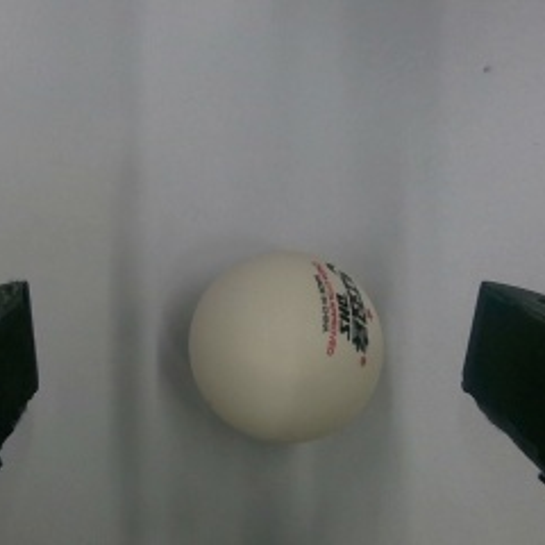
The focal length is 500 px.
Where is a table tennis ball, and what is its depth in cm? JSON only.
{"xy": [284, 330], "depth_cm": 9.1}
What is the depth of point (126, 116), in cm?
13.3
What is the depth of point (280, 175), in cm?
13.0
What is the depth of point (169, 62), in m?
0.132
